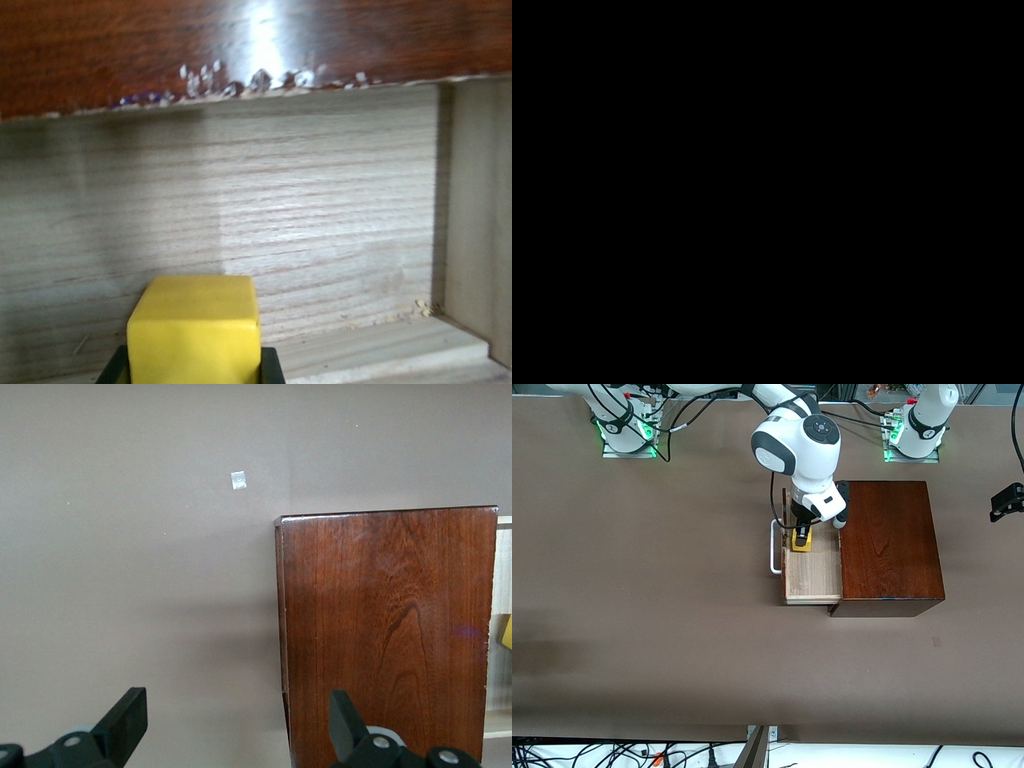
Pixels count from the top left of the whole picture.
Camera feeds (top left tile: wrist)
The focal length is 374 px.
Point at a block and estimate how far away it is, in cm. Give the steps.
Location: (195, 351)
Endpoints: (129, 359), (260, 351)
Apparent size = sqrt((260 - 129)**2 + (359 - 351)**2) = 131 px
Physical size ~ 4.9 cm
Distance from the camera = focal length * physical size / apparent size = 374 * 4.9 / 131 = 14.0 cm
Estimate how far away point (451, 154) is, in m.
0.218
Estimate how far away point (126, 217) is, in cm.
19.7
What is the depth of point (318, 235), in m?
0.216
